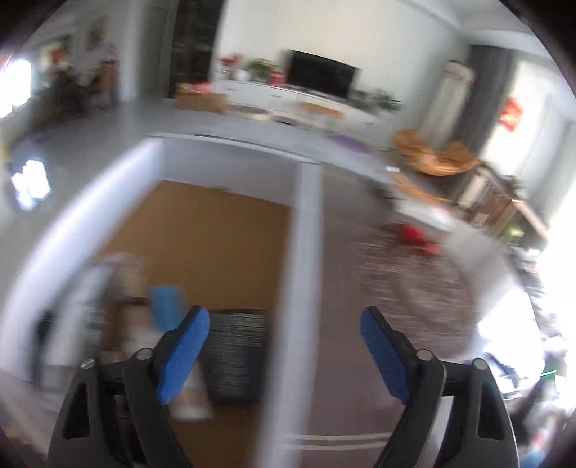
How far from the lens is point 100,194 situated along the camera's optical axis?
0.902 ft

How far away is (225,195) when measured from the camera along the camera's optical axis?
16.50 inches

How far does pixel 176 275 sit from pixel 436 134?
126.74 inches

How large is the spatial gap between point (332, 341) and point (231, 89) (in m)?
3.217

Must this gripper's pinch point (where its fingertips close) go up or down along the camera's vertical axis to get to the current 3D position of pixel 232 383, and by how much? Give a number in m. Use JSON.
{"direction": "down", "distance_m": 0.112}

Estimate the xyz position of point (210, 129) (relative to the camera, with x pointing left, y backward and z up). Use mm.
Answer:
(770, -2033, 1291)

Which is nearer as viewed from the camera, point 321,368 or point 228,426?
point 228,426

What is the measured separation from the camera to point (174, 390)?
0.061m

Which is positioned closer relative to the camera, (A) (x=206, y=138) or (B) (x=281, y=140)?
(A) (x=206, y=138)

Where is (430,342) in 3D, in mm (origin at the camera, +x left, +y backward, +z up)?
(-252, -292, -159)

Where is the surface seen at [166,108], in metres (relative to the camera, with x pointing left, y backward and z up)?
(1.711, -2.440, 2.083)

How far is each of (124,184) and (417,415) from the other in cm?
47.7

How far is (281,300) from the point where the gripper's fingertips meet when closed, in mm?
172

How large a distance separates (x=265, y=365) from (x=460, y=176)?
3065 millimetres

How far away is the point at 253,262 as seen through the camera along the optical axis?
12.97 inches

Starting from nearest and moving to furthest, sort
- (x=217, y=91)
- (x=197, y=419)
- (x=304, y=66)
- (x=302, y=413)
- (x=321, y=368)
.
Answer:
1. (x=197, y=419)
2. (x=302, y=413)
3. (x=321, y=368)
4. (x=304, y=66)
5. (x=217, y=91)

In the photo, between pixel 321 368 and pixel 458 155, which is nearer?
pixel 321 368

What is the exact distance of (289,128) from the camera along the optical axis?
2378 millimetres

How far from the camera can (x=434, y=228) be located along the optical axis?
54.1 centimetres

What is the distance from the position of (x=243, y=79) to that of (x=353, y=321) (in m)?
3.242

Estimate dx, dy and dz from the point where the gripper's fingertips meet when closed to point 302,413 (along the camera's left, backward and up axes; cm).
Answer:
(-2.3, -7.3, -15.4)

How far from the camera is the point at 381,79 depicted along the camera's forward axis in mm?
2059

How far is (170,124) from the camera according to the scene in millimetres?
2041

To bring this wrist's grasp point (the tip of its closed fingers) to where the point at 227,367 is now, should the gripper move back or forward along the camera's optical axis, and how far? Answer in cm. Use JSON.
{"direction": "forward", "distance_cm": 8.8}

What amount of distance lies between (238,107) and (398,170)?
216.3 centimetres

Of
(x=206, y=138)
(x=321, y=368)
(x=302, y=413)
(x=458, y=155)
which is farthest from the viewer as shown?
(x=458, y=155)

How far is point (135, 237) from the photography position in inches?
12.10
